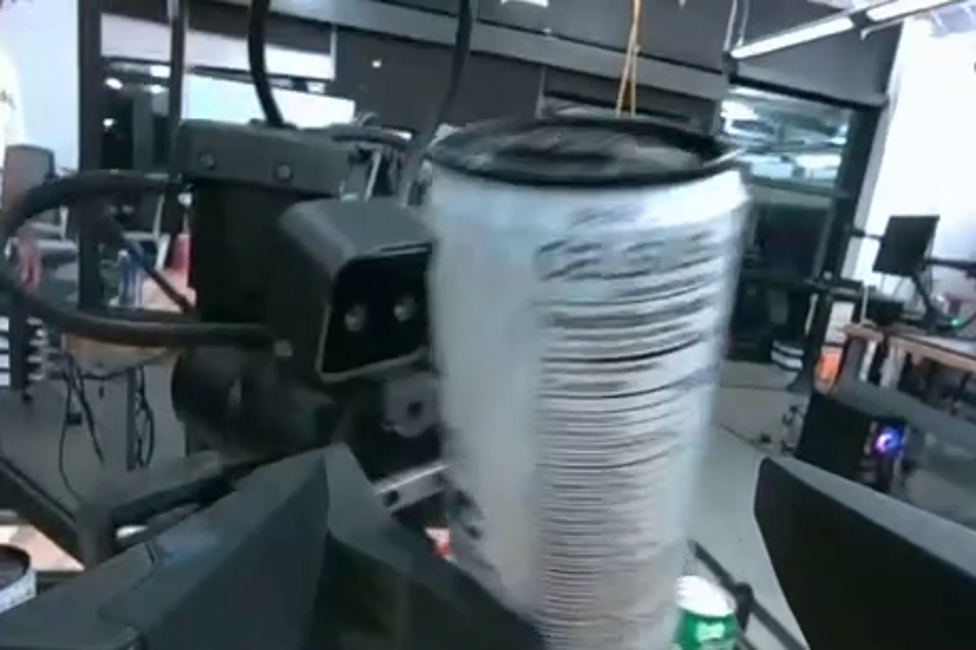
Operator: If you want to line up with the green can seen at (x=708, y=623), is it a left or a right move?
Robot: Right
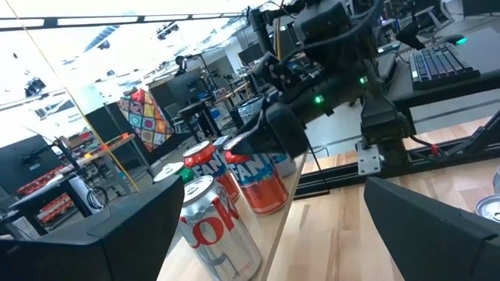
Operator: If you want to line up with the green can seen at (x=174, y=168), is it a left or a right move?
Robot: Left
